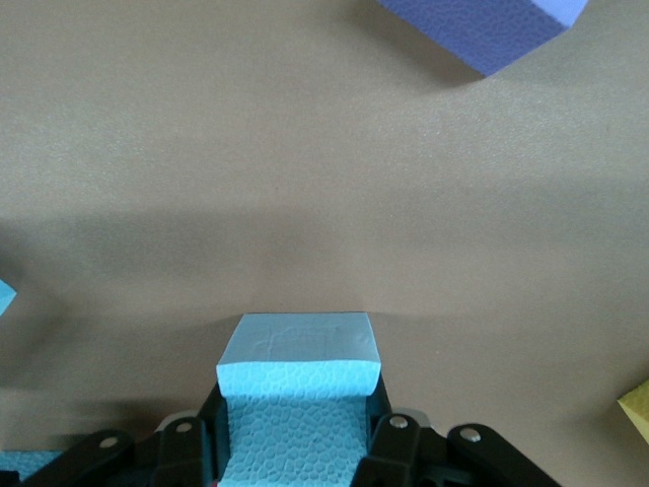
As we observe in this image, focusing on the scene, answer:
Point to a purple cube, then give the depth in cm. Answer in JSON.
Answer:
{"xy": [487, 30], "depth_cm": 14.1}

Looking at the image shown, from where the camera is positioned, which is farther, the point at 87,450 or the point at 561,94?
the point at 561,94

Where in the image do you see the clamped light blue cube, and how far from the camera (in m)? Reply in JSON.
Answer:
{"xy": [299, 401], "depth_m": 0.130}

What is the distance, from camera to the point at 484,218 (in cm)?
18.5

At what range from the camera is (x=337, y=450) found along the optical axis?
12.7 centimetres

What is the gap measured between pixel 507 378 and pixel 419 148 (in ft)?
0.406

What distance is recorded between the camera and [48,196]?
0.580 feet

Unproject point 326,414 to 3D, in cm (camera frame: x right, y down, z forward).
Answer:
(0.0, 5.6, 12.9)

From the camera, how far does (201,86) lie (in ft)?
0.567

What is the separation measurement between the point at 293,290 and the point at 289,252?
0.019m

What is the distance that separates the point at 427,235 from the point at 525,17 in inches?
3.67

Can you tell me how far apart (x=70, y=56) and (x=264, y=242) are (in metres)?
0.117

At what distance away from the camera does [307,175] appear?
18.0 centimetres

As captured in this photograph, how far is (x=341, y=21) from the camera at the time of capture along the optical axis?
6.68 inches

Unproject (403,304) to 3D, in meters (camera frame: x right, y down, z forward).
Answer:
(0.037, 0.029, 0.190)

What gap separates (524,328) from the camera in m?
0.194

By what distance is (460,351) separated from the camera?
19.5 centimetres

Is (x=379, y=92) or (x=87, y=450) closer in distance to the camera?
(x=87, y=450)

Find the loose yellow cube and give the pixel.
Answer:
(637, 416)
